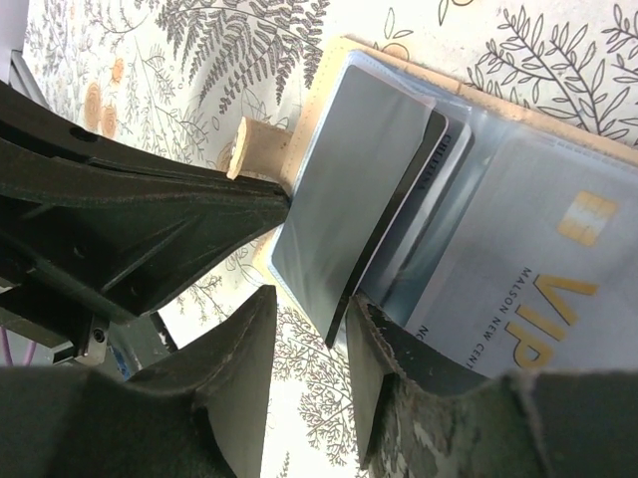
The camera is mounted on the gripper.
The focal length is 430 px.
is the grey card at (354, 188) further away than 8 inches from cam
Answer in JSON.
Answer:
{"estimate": false}
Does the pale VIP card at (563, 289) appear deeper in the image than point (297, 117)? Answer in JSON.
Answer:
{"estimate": false}
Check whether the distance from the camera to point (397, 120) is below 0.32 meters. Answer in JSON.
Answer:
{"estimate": true}
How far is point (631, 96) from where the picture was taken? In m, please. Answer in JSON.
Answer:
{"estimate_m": 0.104}
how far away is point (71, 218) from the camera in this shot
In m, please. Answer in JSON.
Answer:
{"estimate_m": 0.149}
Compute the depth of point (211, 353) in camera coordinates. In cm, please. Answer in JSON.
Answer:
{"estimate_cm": 8.6}
